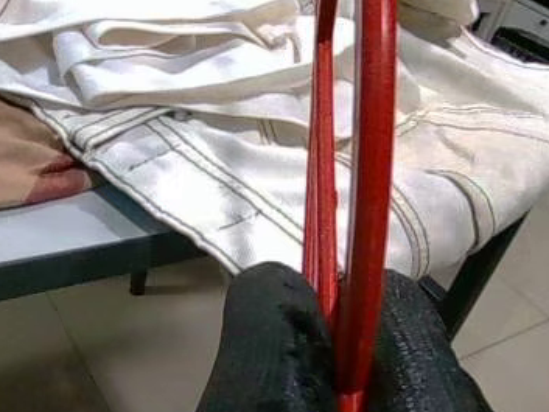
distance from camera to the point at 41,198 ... 23.7cm
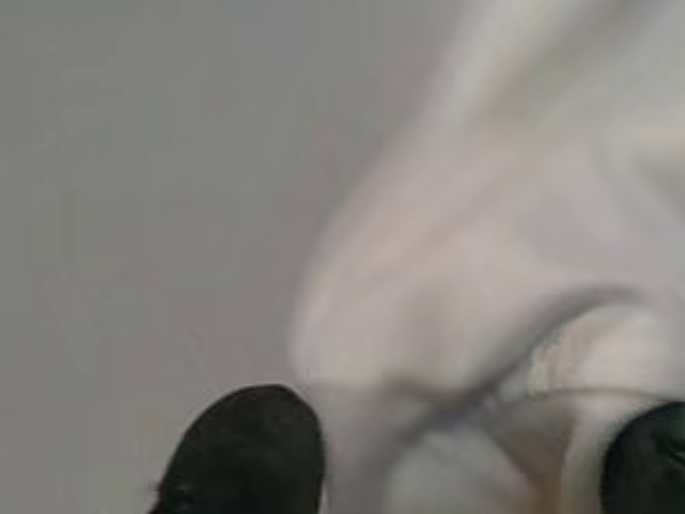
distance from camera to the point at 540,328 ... 11.0cm
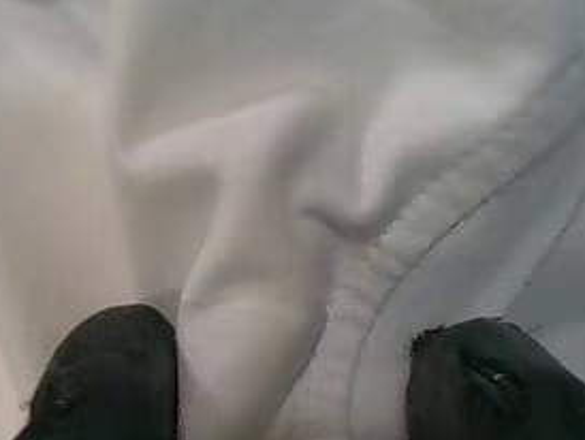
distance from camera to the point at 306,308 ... 9.3cm
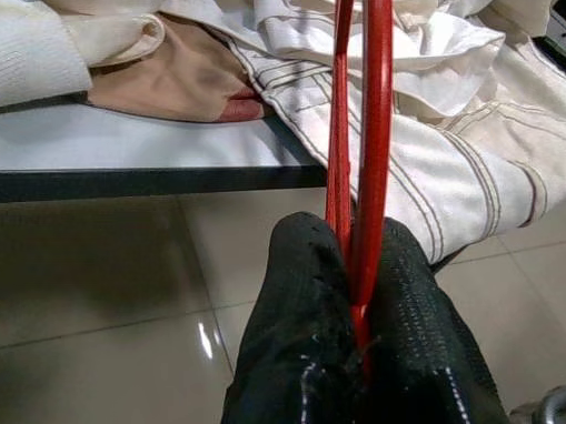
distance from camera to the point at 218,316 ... 95.5cm
